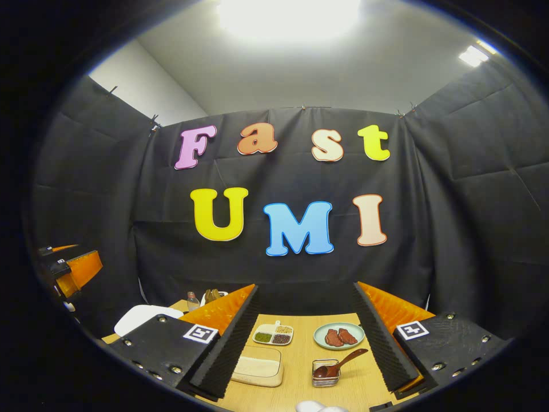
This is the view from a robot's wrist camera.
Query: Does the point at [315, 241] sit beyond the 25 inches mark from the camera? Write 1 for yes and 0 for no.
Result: 1
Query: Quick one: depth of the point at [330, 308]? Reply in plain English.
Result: That's 31 inches.
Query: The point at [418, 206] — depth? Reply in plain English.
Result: 30 inches, roughly.
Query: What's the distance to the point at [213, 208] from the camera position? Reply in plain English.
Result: About 37 inches from the camera.
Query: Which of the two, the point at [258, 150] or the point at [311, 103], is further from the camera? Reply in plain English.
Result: The point at [311, 103].
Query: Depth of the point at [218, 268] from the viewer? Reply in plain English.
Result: Looks like 35 inches.
